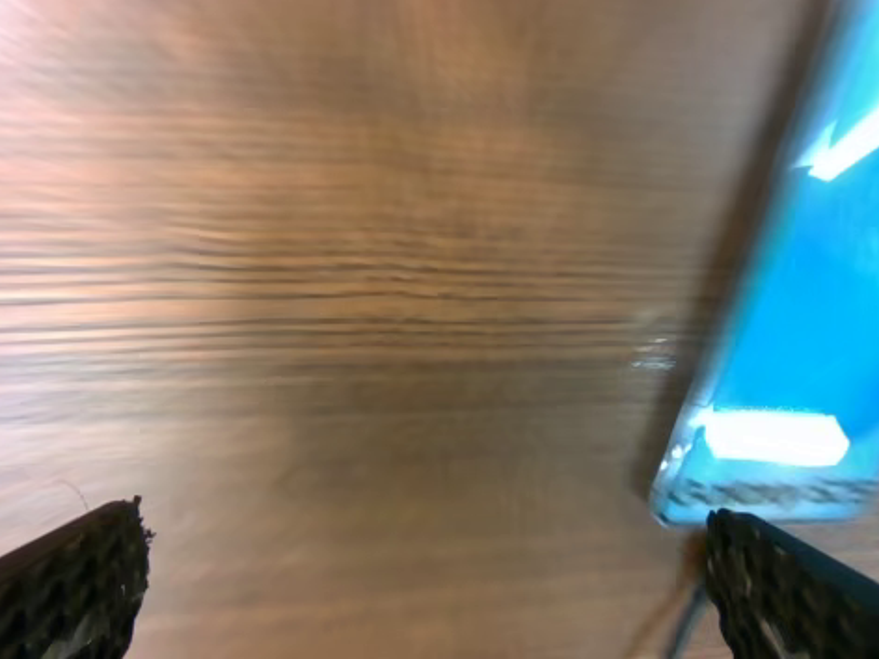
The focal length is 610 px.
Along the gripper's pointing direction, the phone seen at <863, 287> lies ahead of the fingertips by 5.2 cm.
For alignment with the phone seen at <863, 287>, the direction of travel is right.
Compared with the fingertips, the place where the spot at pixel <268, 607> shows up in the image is lower.
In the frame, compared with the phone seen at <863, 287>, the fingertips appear lower.
